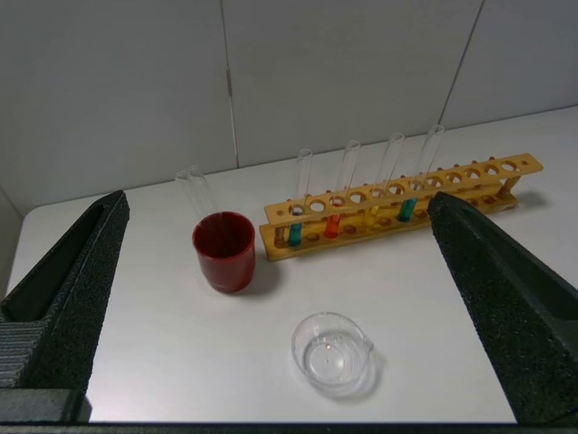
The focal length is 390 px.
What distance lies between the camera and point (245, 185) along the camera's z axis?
66.6 centimetres

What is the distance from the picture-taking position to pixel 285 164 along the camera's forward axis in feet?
2.29

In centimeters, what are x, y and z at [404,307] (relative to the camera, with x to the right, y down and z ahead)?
(14.9, 11.7, 52.5)

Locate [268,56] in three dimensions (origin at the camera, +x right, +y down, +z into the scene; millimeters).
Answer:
(-32, -237, 572)

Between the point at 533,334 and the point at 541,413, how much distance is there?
1.5 centimetres

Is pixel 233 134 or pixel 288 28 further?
pixel 233 134

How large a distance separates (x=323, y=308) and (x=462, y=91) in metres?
0.48

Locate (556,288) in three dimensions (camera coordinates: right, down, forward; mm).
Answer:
(56, 15, 88)

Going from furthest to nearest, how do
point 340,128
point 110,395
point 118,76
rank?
point 340,128 → point 118,76 → point 110,395

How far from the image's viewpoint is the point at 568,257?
583mm

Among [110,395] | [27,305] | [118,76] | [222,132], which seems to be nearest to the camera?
[27,305]

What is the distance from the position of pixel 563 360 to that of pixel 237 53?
560 mm

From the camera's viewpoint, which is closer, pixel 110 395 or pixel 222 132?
pixel 110 395

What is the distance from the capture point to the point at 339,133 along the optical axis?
2.383 ft

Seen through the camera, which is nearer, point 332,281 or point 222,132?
point 332,281

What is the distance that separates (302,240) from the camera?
578mm

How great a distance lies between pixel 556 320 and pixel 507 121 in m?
0.82

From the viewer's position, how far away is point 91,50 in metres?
0.49

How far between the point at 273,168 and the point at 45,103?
37.2 cm

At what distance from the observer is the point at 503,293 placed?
0.09 metres

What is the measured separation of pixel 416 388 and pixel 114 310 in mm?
392

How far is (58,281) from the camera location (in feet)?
0.26

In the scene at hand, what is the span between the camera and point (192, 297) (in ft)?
1.72
